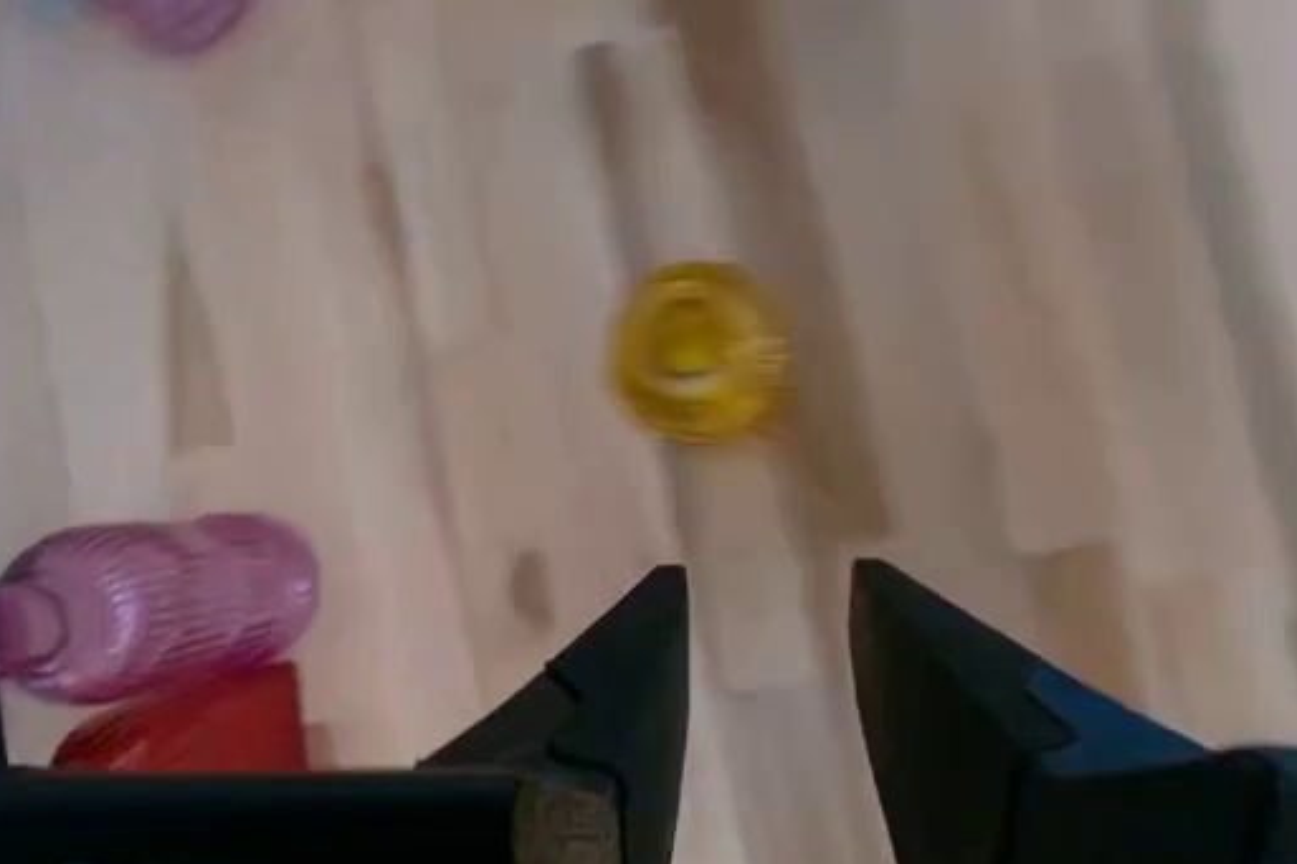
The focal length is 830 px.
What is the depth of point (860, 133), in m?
0.339
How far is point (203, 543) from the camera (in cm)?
30.4
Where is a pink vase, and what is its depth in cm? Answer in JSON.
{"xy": [138, 606], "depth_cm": 26.4}
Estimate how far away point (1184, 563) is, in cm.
31.7
